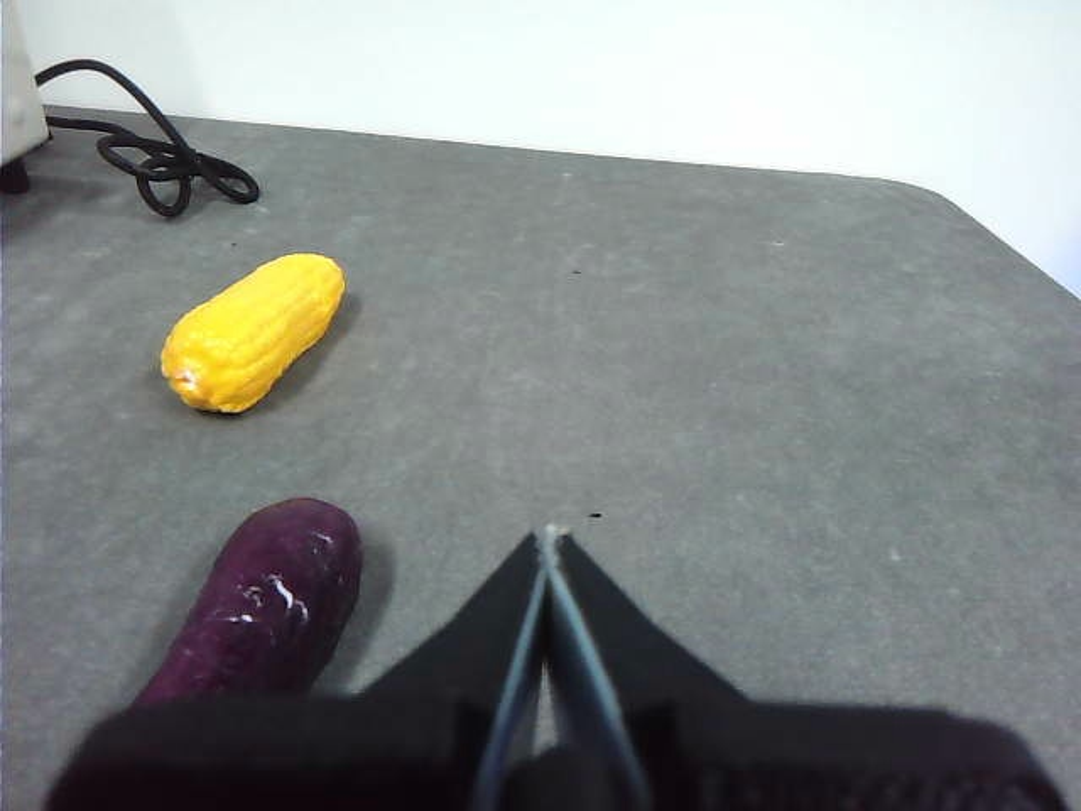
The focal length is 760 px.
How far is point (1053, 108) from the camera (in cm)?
71.7
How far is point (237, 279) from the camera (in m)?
0.457
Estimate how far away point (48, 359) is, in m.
0.369
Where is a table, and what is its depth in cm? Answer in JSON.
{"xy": [809, 370], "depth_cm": 43.5}
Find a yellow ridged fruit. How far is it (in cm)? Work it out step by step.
Pixel: (254, 333)
Edge pixels: (221, 293), (292, 363)
Apparent size = √((292 − 221)² + (363 − 293)²) = 100 px
True size ≈ 4.4 cm
Depth = focal length × true size / apparent size = 760 × 4.4 / 100 = 33.4 cm
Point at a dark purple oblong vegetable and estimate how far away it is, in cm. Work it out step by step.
Pixel: (264, 602)
Edge pixels: (202, 586), (330, 659)
Apparent size = √((330 − 202)² + (659 − 586)²) = 147 px
True size ≈ 4.2 cm
Depth = focal length × true size / apparent size = 760 × 4.2 / 147 = 21.7 cm
